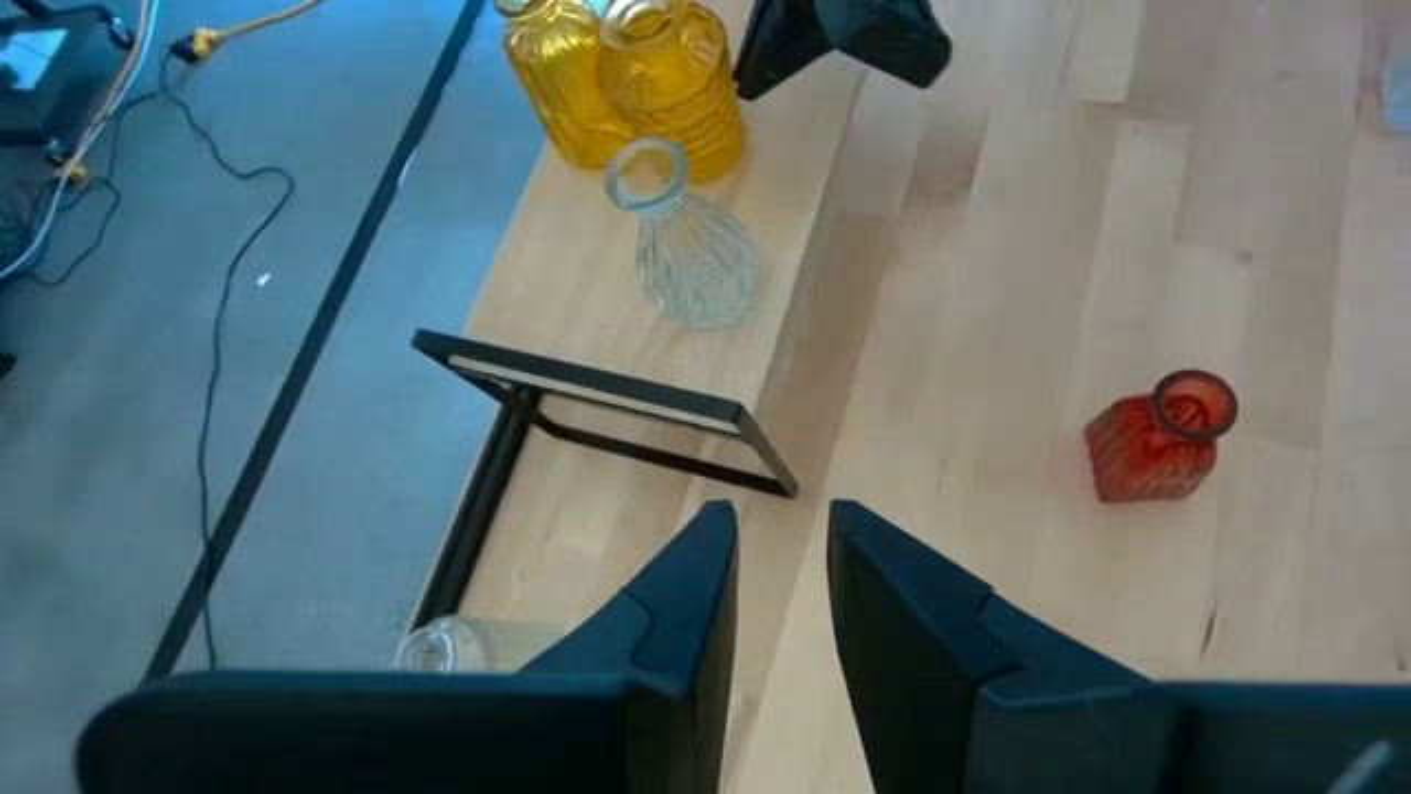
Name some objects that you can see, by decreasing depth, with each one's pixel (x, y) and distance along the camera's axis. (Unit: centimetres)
black metal frame: [486, 488], 55.0 cm
wooden shelf: [561, 283], 43.0 cm
clear glass vase: [450, 642], 39.3 cm
black metal frame: [514, 378], 38.9 cm
red glass vase: [1160, 444], 37.9 cm
yellow glass vase: [554, 47], 37.8 cm
yellow glass vase: [664, 65], 36.7 cm
clear glass vase: [695, 261], 33.8 cm

